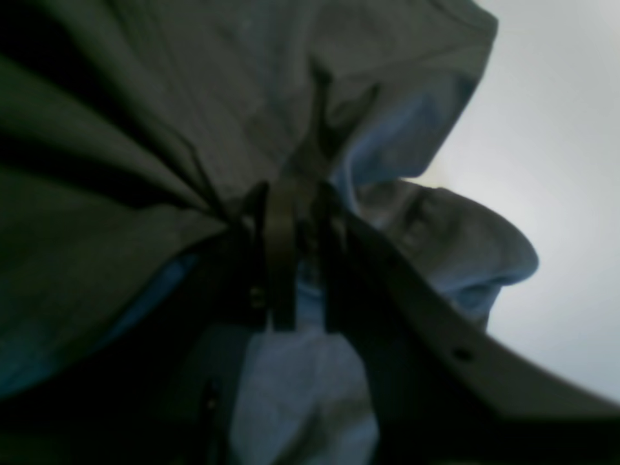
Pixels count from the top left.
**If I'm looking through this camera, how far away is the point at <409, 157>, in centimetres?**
14.7 centimeters

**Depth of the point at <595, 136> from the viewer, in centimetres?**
23.6 centimeters

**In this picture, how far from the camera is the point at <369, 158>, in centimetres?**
13.6 centimeters

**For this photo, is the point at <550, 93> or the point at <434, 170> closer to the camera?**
The point at <434, 170>

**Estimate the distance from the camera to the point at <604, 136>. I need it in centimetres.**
24.1 centimeters

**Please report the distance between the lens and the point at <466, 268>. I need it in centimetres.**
14.4 centimeters

